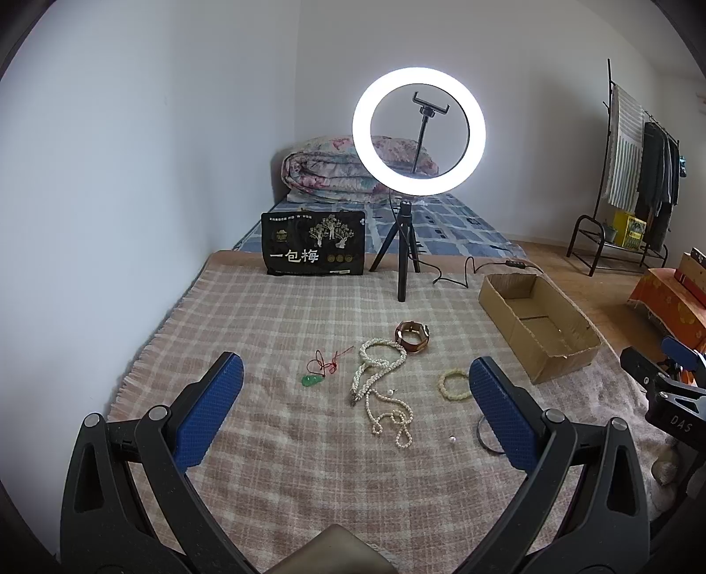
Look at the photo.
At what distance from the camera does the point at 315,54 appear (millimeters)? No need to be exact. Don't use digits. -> one thousand two hundred sixty-four millimetres
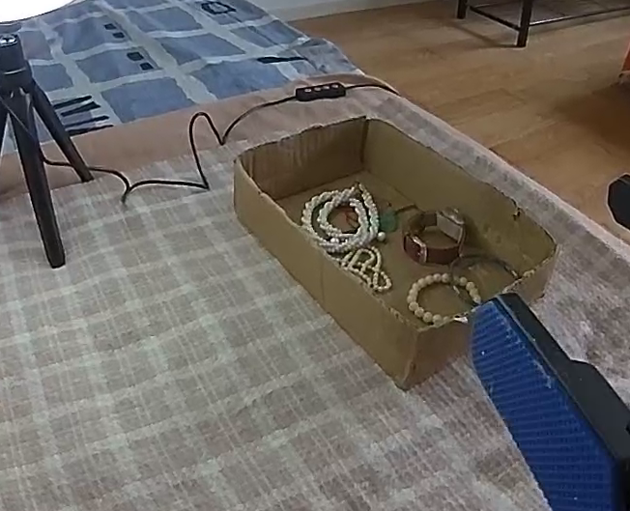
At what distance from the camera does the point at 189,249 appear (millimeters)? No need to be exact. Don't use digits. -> five hundred twenty-five millimetres
